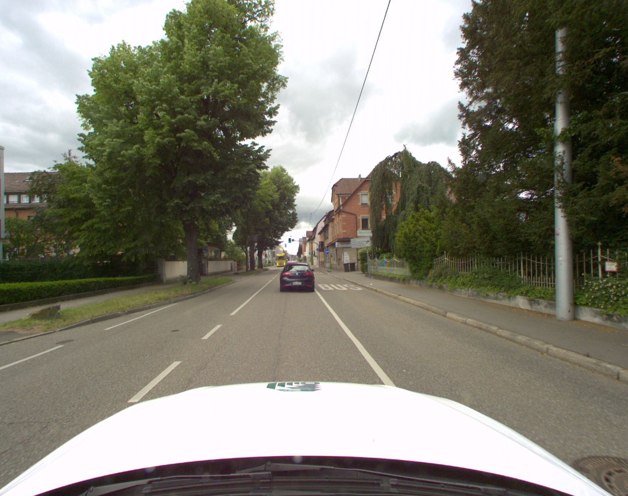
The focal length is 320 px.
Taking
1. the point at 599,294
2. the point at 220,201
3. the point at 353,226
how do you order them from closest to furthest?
the point at 599,294 → the point at 220,201 → the point at 353,226

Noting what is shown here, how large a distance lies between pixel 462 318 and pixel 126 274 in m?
22.9

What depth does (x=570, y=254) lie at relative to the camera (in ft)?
24.3

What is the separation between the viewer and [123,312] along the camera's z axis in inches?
401

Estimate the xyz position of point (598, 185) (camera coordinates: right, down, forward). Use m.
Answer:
(6.19, -1.33, 7.70)

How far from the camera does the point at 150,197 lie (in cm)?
1683

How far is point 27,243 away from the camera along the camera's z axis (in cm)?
2586

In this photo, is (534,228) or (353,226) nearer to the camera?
(534,228)

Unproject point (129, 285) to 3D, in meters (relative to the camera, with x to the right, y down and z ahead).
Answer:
(-11.37, 2.30, 18.92)

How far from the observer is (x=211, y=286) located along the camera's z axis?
19.0 m

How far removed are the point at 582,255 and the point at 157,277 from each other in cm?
2328

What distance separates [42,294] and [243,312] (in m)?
8.94

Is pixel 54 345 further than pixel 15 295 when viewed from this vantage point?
No

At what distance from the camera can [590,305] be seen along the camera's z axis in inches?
284

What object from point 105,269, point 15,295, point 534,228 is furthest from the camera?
point 105,269

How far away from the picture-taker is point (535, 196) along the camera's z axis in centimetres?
834

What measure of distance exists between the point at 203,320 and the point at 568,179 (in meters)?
9.17

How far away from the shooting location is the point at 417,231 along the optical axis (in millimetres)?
15564

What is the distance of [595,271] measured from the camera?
7.41 m

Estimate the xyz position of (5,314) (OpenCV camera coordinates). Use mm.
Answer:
(-10215, 2155, 9875)

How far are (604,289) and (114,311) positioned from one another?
498 inches

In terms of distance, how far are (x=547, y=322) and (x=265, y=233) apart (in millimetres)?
48151
